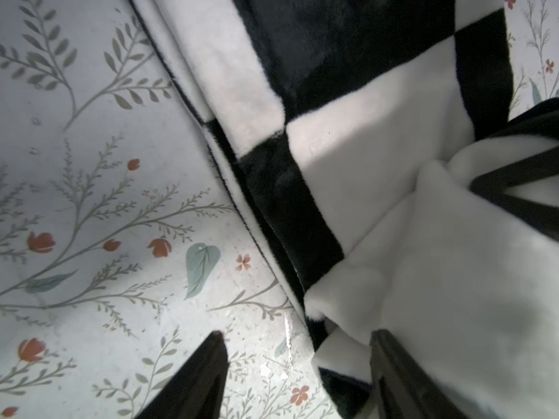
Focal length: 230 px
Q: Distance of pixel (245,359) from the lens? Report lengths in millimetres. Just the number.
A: 157
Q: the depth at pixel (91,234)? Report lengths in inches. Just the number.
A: 5.3
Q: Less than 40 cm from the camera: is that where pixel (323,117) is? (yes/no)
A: Yes.
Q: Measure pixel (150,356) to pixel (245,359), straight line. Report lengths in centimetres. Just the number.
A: 5.6
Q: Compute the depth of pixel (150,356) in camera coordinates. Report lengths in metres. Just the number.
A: 0.144
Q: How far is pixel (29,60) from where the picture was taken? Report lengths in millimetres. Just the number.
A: 124
